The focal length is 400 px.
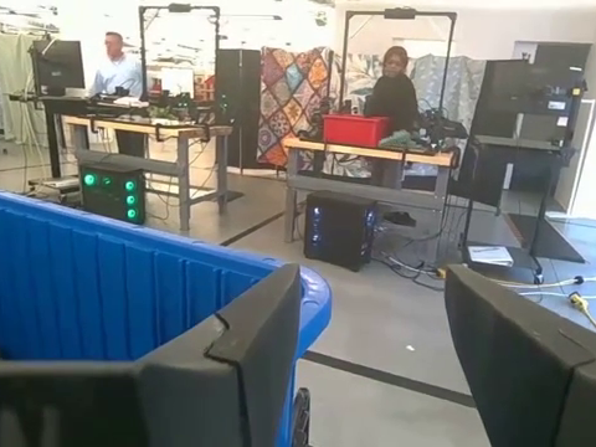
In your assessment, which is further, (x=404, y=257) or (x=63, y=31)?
(x=63, y=31)

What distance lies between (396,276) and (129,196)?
226.1cm

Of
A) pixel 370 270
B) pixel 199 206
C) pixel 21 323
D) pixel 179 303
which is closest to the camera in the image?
pixel 179 303

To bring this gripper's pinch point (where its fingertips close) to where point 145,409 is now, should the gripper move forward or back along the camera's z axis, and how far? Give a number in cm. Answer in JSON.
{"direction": "back", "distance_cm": 6.6}

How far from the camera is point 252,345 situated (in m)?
0.07

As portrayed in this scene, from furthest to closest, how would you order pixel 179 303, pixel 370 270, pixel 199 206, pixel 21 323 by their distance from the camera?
pixel 199 206 > pixel 370 270 > pixel 21 323 > pixel 179 303

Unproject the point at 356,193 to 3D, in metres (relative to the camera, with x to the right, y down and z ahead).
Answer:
(0.469, -0.240, 3.124)

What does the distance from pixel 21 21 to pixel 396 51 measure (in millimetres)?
4010

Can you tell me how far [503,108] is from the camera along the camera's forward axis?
9.346 feet

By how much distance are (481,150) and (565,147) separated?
0.56 meters

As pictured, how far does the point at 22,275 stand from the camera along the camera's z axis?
435mm

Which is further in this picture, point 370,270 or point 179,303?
point 370,270

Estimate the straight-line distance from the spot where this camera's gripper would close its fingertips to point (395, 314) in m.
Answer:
2.38

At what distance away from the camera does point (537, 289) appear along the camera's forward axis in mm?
2730

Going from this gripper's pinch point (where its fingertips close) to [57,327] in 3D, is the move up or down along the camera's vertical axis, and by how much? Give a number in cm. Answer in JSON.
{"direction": "down", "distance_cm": 8.9}

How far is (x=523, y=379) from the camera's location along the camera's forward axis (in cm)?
6.5

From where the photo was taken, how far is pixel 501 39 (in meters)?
4.30

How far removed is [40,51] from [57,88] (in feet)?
1.20

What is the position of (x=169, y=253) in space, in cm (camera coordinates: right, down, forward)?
(-10.4, 2.5, 33.8)

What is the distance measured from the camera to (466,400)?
169.0 centimetres

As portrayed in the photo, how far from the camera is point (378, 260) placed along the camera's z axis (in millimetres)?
3156

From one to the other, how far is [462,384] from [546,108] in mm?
2088

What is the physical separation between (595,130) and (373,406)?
4.24 metres

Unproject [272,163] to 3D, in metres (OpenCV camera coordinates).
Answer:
(-0.370, -0.914, 6.124)

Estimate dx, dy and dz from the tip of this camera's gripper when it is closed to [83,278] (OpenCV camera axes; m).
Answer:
(-0.222, 0.035, 0.289)

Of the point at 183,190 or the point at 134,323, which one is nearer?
the point at 134,323

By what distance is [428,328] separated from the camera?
87.61 inches
